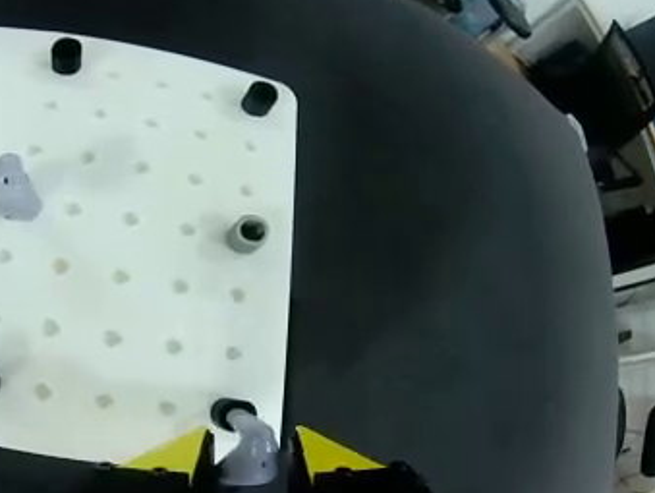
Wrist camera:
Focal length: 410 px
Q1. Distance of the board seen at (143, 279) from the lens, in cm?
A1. Roughly 12.2 cm.

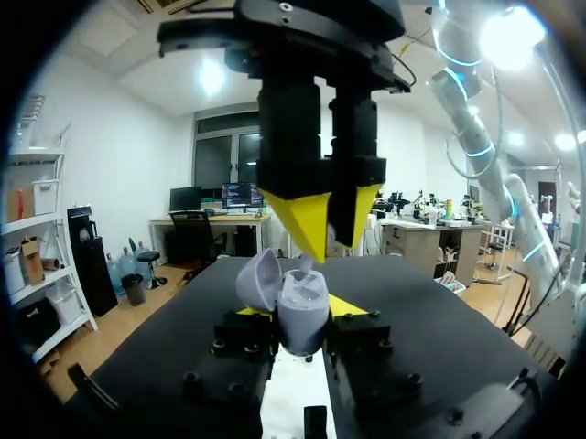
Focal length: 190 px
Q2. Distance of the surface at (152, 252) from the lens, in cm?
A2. Roughly 174.4 cm.

